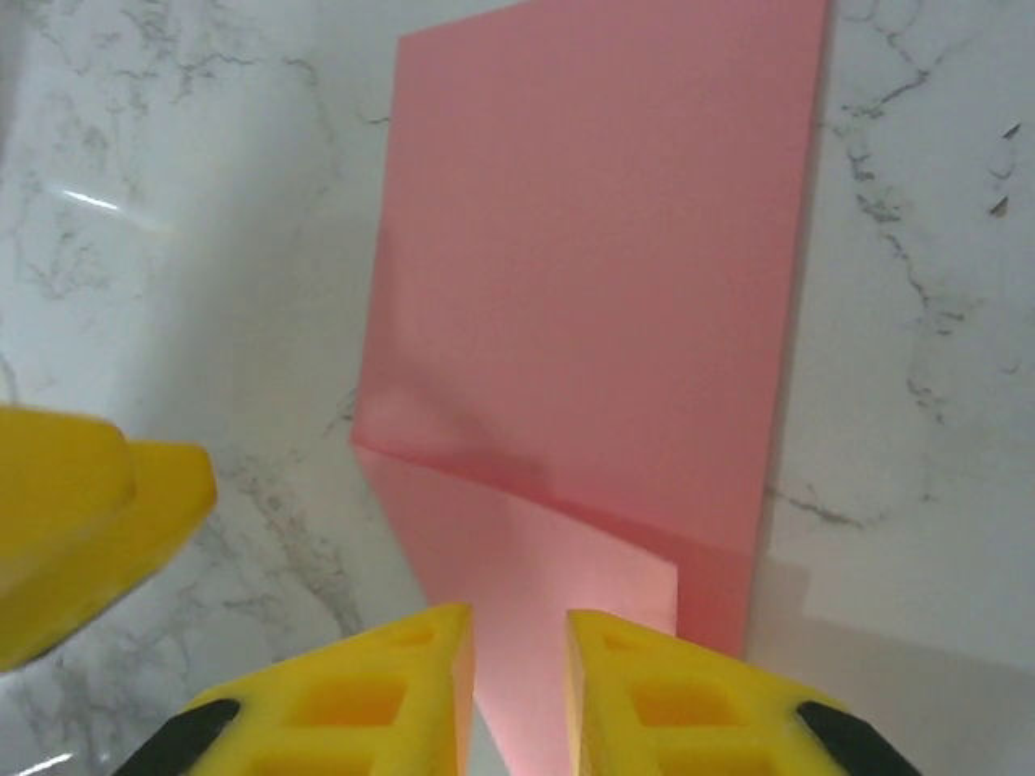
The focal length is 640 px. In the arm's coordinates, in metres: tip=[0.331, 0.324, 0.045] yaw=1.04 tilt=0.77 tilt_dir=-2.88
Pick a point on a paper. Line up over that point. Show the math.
Paper: pixel (594, 173)
Spot straight below the gripper: (616, 598)
Gap right in the picture ≈ -0.002 m
Gap up in the picture ≈ 0.080 m
Picture right, in the arm's axes = (cos(yaw), sin(yaw)) = (cos(1.04), sin(1.04)) = (0.506, 0.862)
Picture up, in the arm's axes = (-sin(yaw), cos(yaw)) = (-0.862, 0.506)
Move = gap right × picture right + gap up × picture up = -0.002 × (0.506, 0.862) + 0.080 × (-0.862, 0.506) = (-0.070, 0.039) m
Target = tip + move = (0.331, 0.324) + (-0.070, 0.039) = (0.261, 0.363) m
Length of the move = √((-0.070)² + 0.039²) = 0.080 m
Lined up before the move (within 0.02 m)? 0.080 ≥ 0.02, so no
